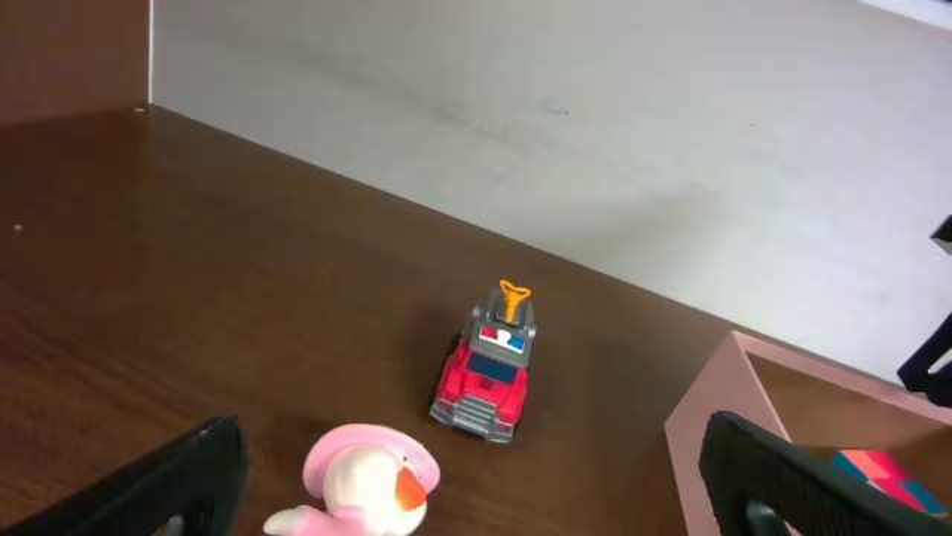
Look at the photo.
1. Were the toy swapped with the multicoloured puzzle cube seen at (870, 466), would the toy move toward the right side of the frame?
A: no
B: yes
B
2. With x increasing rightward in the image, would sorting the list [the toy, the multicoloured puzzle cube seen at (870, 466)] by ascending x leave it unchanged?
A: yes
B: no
A
